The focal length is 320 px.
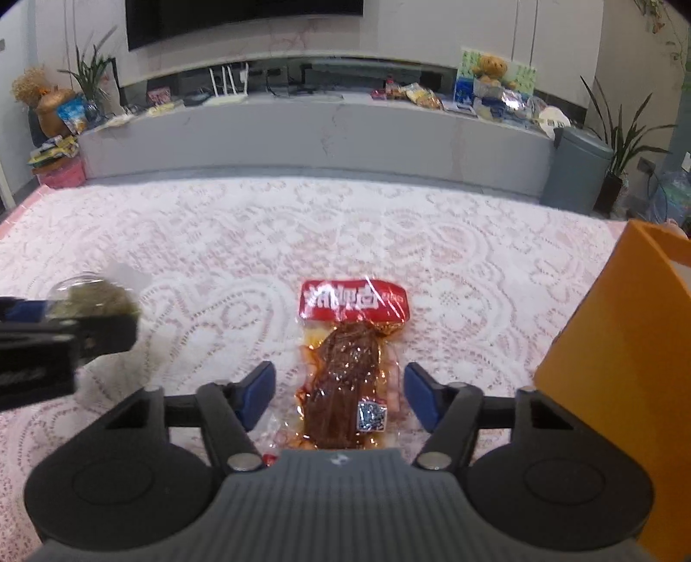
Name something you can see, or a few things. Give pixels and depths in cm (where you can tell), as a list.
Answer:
- orange box (626, 368)
- red header (354, 302): 18.9 cm
- bag (93, 298): 12.3 cm

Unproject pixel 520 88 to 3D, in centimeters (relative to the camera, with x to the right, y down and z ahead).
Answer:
(82.1, -93.7, 109.6)

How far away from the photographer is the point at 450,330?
0.196 metres

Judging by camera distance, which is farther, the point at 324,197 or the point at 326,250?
the point at 324,197

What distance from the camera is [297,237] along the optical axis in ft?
0.862

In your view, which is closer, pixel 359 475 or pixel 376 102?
pixel 359 475

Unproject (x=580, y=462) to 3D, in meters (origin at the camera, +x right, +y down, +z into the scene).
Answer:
(0.046, 0.033, 0.043)

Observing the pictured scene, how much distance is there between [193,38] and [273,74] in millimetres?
494

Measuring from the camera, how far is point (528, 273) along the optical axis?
0.237 m

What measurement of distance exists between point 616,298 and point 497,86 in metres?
1.403

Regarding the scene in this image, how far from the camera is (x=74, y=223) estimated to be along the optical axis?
295 millimetres

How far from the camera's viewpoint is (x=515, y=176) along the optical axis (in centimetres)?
119.4

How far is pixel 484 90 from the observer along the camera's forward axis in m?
1.081

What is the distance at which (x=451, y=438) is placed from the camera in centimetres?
6.5

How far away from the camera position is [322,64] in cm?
125.5

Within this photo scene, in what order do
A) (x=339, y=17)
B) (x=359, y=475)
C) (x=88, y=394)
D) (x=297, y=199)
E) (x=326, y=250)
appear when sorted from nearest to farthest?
(x=359, y=475) → (x=88, y=394) → (x=326, y=250) → (x=297, y=199) → (x=339, y=17)

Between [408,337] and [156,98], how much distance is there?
1.919 m

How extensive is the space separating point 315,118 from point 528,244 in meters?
1.147
